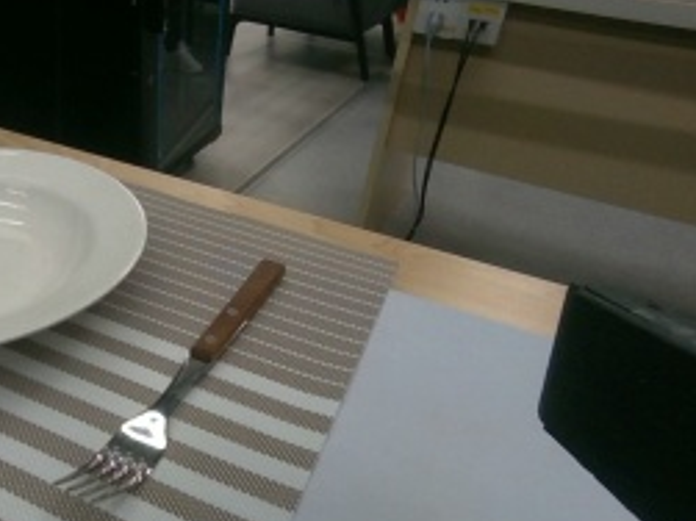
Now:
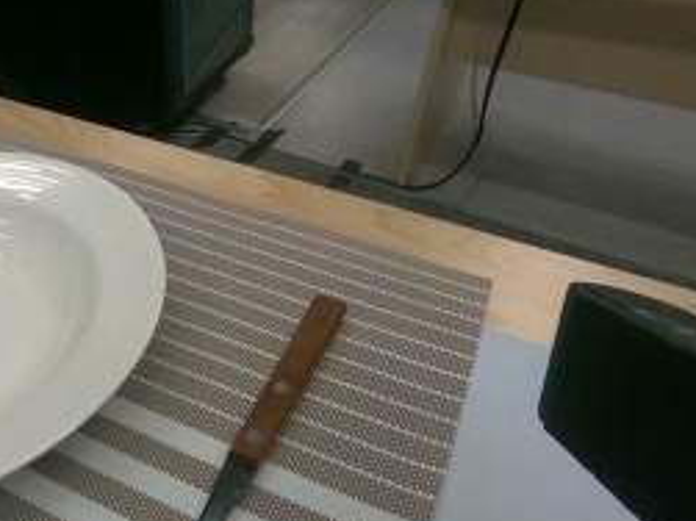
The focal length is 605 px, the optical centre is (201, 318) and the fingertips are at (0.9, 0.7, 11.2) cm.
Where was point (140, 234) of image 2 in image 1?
[127, 204]
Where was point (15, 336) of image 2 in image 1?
[23, 274]
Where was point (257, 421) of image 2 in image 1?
[214, 330]
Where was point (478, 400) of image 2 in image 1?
[382, 331]
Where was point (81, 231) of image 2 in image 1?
[81, 203]
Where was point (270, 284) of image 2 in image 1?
[226, 255]
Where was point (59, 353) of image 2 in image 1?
[60, 281]
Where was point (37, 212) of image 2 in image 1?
[46, 189]
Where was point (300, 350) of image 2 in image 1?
[247, 291]
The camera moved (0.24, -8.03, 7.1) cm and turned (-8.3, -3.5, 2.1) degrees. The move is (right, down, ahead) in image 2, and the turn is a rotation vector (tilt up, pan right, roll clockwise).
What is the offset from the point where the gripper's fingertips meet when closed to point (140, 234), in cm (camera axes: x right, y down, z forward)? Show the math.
Match in image 1: (127, 204)
Lens distortion: small
Without the rotation = (127, 204) rotated by (8.3, 3.5, -2.1) degrees = (156, 113)
Parallax in y = 113 - 234 = -121 px
Pixels from centre = 113 - 318 = -205 px
Depth = (focal length * move down - pixels from centre * move ahead) / parallax = (605 * (-8.03) - (-205) * 7.1) / (-121) = (-4858.15 - (-1455.5)) / (-121) = -3402.65 / (-121) = 28.1 cm
Right of the camera = (x - centre x) * depth / focal length = (140 - 201) * 28.1 / 605 = -2.8 cm
Down from the camera = (y - centre y) * depth / focal length = (234 - 318) * 28.1 / 605 = -3.9 cm
From the fingertips = (right, down, depth) - fingertips = (-2.8, -3.9, 28.1) - (0.9, 0.7, 11.2) = (-3.7, -4.6, 16.9) cm
Would closing now pinch that exact spot? no
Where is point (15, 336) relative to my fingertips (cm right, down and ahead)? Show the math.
Match in image 1: (23, 274)
Lens distortion: small
Without the rotation = (23, 274) rotated by (8.3, 3.5, -2.1) degrees = (56, 192)
Parallax in y = 192 - 336 = -144 px
Pixels from centre = 192 - 318 = -126 px
Depth = (focal length * move down - pixels from centre * move ahead) / parallax = (605 * (-8.03) - (-126) * 7.1) / (-144) = (-4858.15 - (-894.6)) / (-144) = -3963.55 / (-144) = 27.5 cm
Right of the camera = (x - centre x) * depth / focal length = (15 - 201) * 27.5 / 605 = -8.5 cm
Down from the camera = (y - centre y) * depth / focal length = (336 - 318) * 27.5 / 605 = 0.8 cm
From the fingertips = (right, down, depth) - fingertips = (-8.5, 0.8, 27.5) - (0.9, 0.7, 11.2) = (-9.4, 0.1, 16.3) cm
Would closing now pinch that exact spot? no
